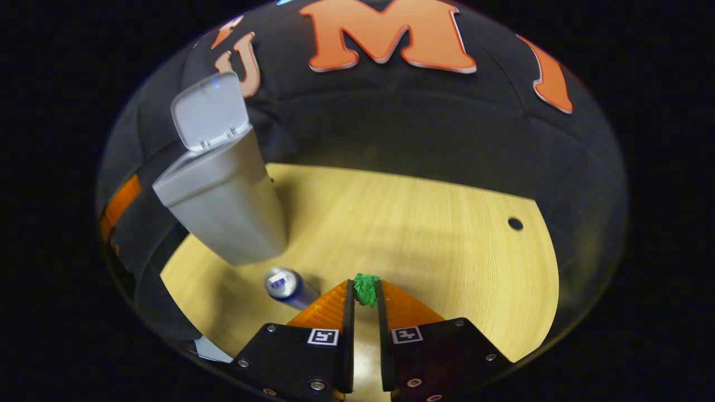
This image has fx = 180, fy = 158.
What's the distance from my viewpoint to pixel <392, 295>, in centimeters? 11.8 centimeters
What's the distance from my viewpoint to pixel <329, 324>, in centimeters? 8.6 centimeters
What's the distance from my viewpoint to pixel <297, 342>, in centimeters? 6.2 centimeters
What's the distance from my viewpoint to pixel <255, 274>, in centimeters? 35.7 centimeters
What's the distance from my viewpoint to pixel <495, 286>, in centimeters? 24.1 centimeters
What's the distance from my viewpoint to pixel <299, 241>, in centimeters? 40.2 centimeters
